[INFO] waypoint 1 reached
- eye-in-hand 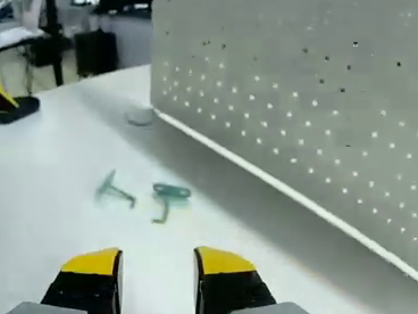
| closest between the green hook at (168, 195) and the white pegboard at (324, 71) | The white pegboard. |
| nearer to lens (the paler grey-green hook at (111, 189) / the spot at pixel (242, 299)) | The spot at pixel (242, 299). |
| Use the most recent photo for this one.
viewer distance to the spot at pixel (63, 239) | 197 mm. |
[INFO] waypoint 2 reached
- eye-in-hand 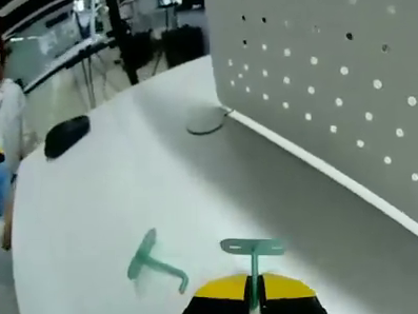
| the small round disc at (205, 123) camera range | 279 mm. |
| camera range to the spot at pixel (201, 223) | 178 mm. |
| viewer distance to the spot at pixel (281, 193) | 184 mm. |
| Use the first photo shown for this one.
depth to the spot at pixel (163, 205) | 263 mm. |
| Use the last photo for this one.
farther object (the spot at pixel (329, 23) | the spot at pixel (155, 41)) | The spot at pixel (155, 41). |
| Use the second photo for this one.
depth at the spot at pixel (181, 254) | 161 mm. |
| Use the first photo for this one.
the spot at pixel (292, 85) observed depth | 253 mm. |
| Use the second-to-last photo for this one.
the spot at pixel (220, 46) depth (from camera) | 285 mm. |
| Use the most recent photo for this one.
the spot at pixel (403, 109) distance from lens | 98 mm. |
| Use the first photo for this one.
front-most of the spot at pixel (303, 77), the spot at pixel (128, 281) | The spot at pixel (128, 281). |
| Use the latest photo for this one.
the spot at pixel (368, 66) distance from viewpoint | 106 mm. |
